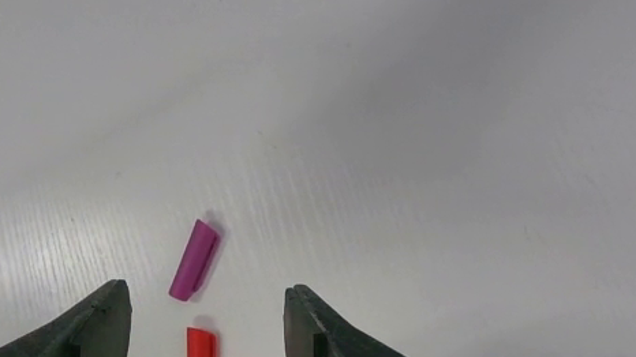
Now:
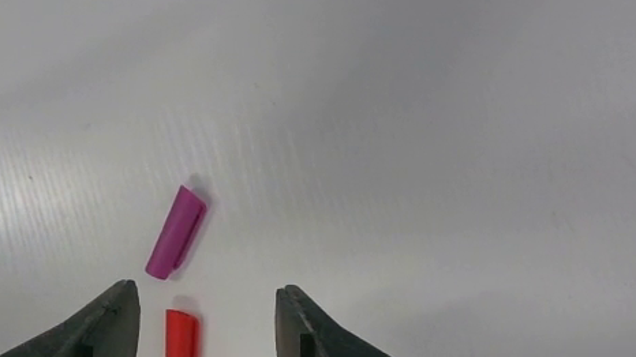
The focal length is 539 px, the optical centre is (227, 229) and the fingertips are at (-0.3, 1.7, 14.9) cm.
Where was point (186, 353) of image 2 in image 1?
out of view
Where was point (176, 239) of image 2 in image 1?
[194, 265]
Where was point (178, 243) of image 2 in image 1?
[196, 268]
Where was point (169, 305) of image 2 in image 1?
[190, 324]
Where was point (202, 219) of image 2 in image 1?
[217, 247]
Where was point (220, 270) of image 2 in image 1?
[234, 291]
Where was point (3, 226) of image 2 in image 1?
[49, 262]
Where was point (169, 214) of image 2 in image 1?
[188, 244]
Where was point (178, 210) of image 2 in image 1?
[195, 240]
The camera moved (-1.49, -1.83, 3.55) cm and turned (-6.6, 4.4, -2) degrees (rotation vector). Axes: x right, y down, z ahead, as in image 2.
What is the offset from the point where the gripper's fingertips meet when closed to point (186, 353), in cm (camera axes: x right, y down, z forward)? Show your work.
Match in image 1: out of view, so can't triangulate
Depth by eye ≈ 23.5 cm
Right of the camera = (x - centre x) × depth / focal length = (186 - 227) × 23.5 / 539 = -1.8 cm
Down from the camera = (y - centre y) × depth / focal length = (353 - 229) × 23.5 / 539 = 5.4 cm
From the fingertips = (right, down, depth) - fingertips = (-1.8, 5.4, 23.5) - (-0.3, 1.7, 14.9) = (-1.5, 3.7, 8.6) cm
Between the fingers? no
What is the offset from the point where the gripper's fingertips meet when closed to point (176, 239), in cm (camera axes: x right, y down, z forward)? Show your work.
Match in image 1: (194, 265)
Lens distortion: small
Without the rotation = (194, 265) rotated by (6.6, -4.4, 2) degrees = (152, 201)
Shift in y = 201 - 239 = -38 px
Pixels from centre = 201 - 229 = -28 px
Depth = (focal length × move down - pixels from centre × move ahead) / shift = (539 × (-1.83) - (-28) × 3.55) / (-38) = (-986.37 - (-99.4)) / (-38) = -886.97 / (-38) = 23.3 cm
Right of the camera = (x - centre x) × depth / focal length = (176 - 227) × 23.3 / 539 = -2.2 cm
Down from the camera = (y - centre y) × depth / focal length = (239 - 229) × 23.3 / 539 = 0.4 cm
From the fingertips = (right, down, depth) - fingertips = (-2.2, 0.4, 23.3) - (-0.3, 1.7, 14.9) = (-1.9, -1.3, 8.4) cm
Between the fingers? no
